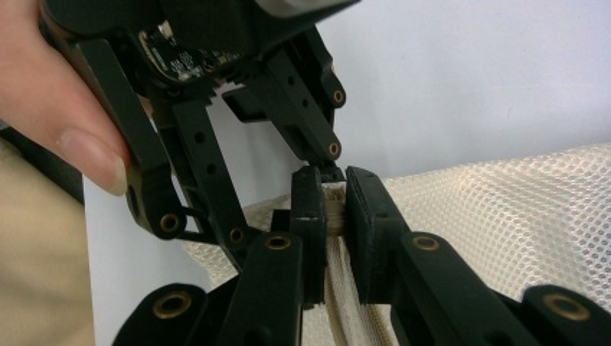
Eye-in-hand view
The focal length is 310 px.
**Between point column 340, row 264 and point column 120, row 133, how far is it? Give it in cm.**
7.8 cm.

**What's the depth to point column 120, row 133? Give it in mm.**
92 mm.

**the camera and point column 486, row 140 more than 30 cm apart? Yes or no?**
No.

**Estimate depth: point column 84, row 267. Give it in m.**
0.227 m.

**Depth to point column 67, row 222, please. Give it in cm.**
23.5 cm.

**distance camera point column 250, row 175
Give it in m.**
0.182 m.

